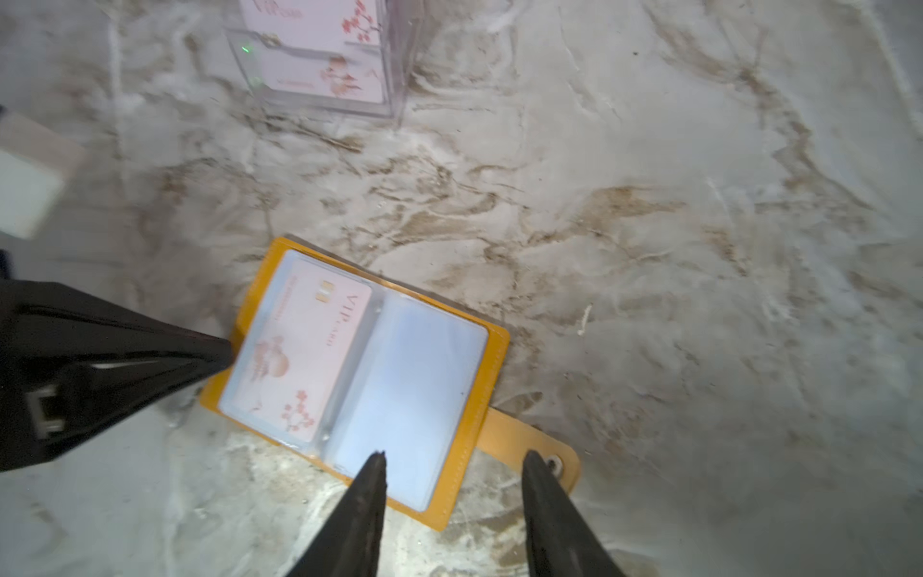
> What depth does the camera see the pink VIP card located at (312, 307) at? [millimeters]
I'd estimate 189 millimeters.
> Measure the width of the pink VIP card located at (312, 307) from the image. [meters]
My estimate is 0.061 meters.
